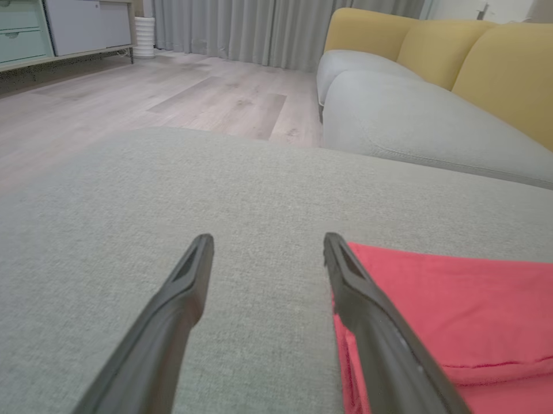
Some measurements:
How far from the camera would you say the surface at (x=440, y=280) is, in cm? Answer in a sentence. Answer: It's 21.6 centimetres away.
The surface at (x=280, y=371) — depth, in cm? Tell me briefly. Answer: Around 15.7 centimetres.
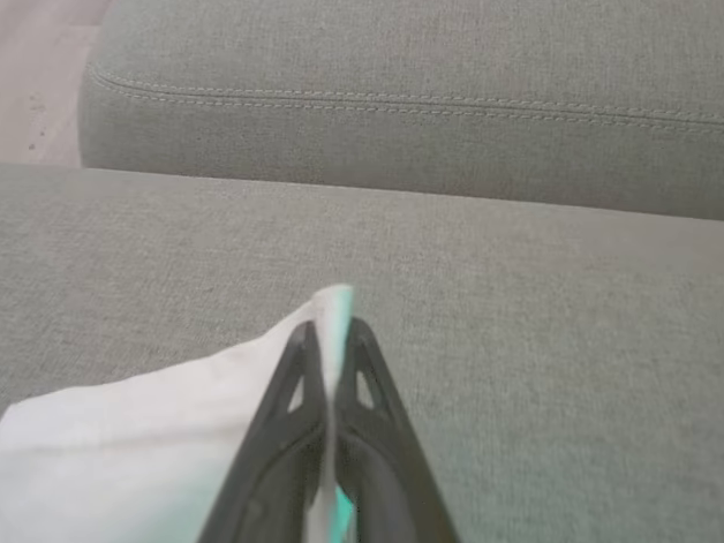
How far from the camera would you say the surface at (x=514, y=329) is, in cm? Answer in a sentence. Answer: It's 19.6 centimetres away.
The surface at (x=24, y=54) — depth, in cm? Tell me briefly. Answer: Around 101.8 centimetres.
